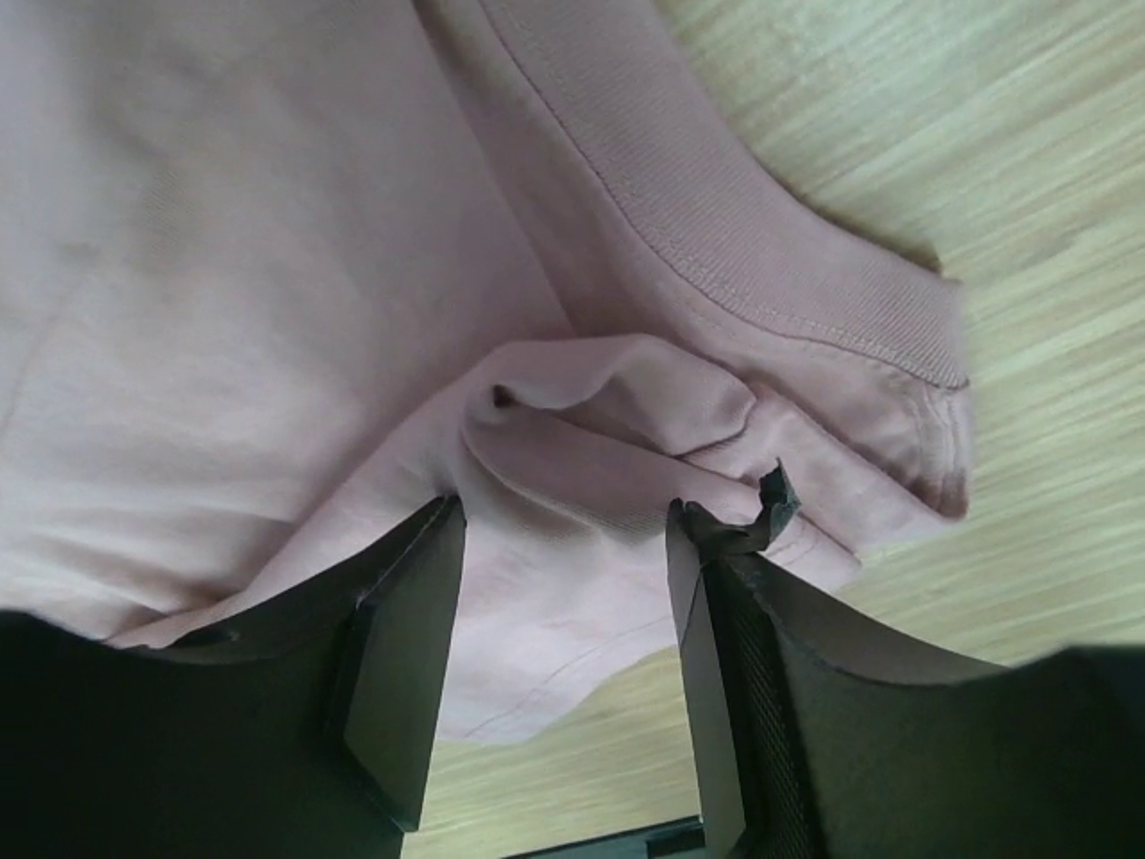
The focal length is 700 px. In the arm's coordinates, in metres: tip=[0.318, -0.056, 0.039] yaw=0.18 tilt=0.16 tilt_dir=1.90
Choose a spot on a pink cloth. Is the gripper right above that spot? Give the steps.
Pink cloth: pixel (351, 260)
Going straight down, the gripper lands at: (562, 505)
Error right in the image ≈ -0.041 m
Error up in the image ≈ 0.046 m
Image right, in the arm's axes = (cos(yaw), sin(yaw)) = (cos(0.18), sin(0.18)) = (0.984, 0.179)
Image up, in the arm's axes = (-sin(yaw), cos(yaw)) = (-0.179, 0.984)
Move = error right × image right + error up × image up = -0.041 × (0.984, 0.179) + 0.046 × (-0.179, 0.984) = (-0.049, 0.038) m
New position = tip + move = (0.318, -0.056) + (-0.049, 0.038) = (0.269, -0.018) m
Distance to move = √((-0.049)² + 0.038²) = 0.062 m
Lined up (within 0.02 m)? 0.062 ≥ 0.02, so no
